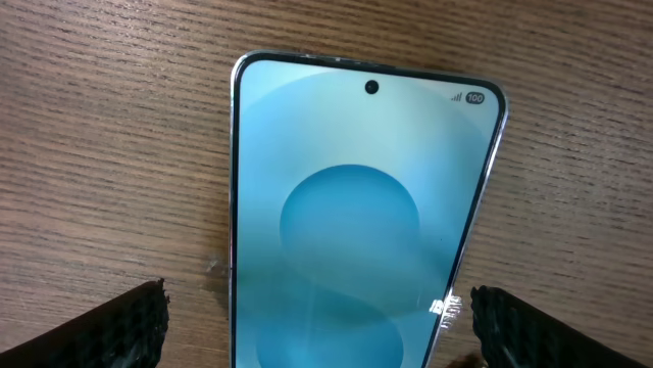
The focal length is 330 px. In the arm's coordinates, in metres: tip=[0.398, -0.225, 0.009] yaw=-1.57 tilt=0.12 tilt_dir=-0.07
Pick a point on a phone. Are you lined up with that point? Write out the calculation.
Phone: pixel (365, 137)
Going straight down, the gripper lands at: (323, 282)
Offset right in the picture ~ 0.011 m
Offset up in the picture ~ 0.046 m
Picture right, in the arm's axes = (cos(yaw), sin(yaw)) = (cos(-1.57), sin(-1.57)) = (0.001, -1.000)
Picture up, in the arm's axes = (-sin(yaw), cos(yaw)) = (1.000, 0.001)
Move = offset right * picture right + offset up * picture up = 0.011 * (0.001, -1.000) + 0.046 * (1.000, 0.001) = (0.046, -0.011) m
New position = tip + move = (0.398, -0.225) + (0.046, -0.011) = (0.444, -0.236) m
Length of the move = sqrt(0.046**2 + (-0.011)**2) = 0.047 m
Lined up (within 0.02 m)? 0.047 >= 0.02, so no
